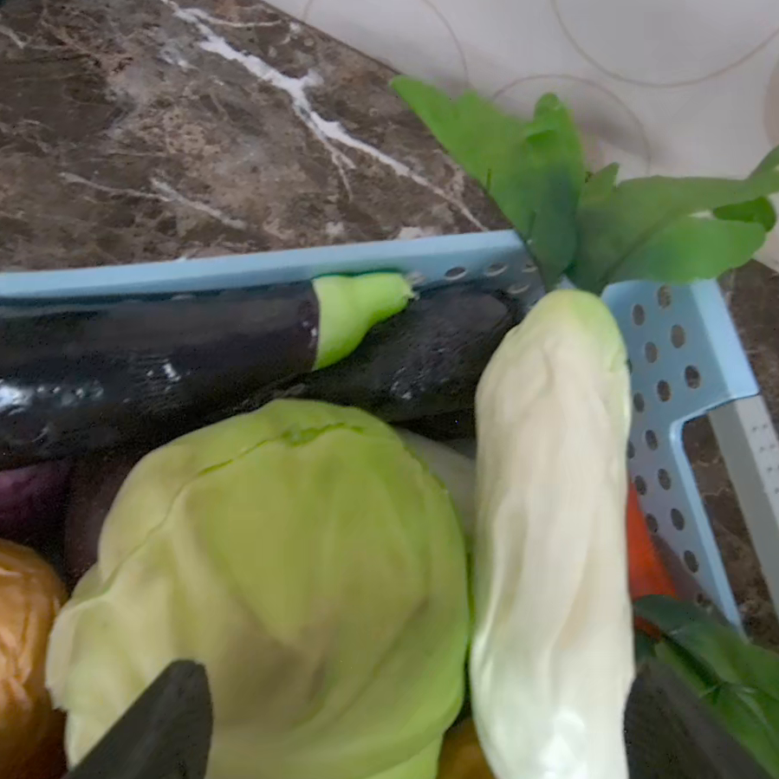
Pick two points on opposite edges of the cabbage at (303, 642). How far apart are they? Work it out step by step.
True size ≈ 8.4 cm
Edges: (100, 543), (455, 716)
Apparent size = √((455 - 100)² + (716 - 543)²) = 395 px
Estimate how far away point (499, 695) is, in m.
0.14
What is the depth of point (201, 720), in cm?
9.0
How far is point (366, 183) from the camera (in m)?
0.29
